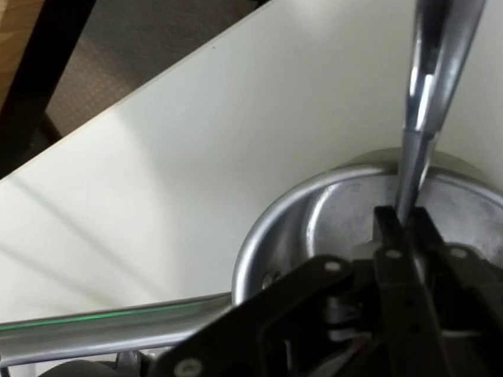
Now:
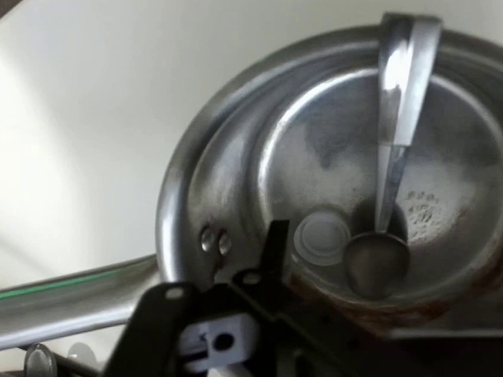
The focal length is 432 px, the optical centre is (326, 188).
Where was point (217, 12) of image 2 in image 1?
[287, 100]
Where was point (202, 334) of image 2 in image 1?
on the gripper
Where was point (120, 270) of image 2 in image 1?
[205, 301]
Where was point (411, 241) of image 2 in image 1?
hidden
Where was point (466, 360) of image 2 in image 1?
on the gripper
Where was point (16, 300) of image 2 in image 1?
[132, 318]
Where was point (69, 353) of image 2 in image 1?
[148, 350]
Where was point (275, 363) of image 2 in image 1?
on the gripper
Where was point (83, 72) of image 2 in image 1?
[181, 137]
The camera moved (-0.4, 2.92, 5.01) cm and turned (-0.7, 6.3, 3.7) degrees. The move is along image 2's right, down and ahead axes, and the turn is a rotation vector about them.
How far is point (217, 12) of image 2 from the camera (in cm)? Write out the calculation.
In image 1: (287, 100)
Lens distortion: small
Without the rotation = (287, 100) rotated by (0.7, -6.3, -3.7) degrees = (232, 97)
Disparity in y = 97 - 12 = 85 px
Pixels from centre = 97 - 188 = -91 px
Depth = (focal length * move down - pixels from centre * move ahead) / disparity = (432 * 2.92 - (-91) * 5.01) / 85 = (1261.44 - (-455.91)) / 85 = 1717.35 / 85 = 20.2 cm
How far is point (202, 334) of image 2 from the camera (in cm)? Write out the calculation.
In image 1: it moves with the camera, so can't triangulate
Depth ≈ 11.0 cm
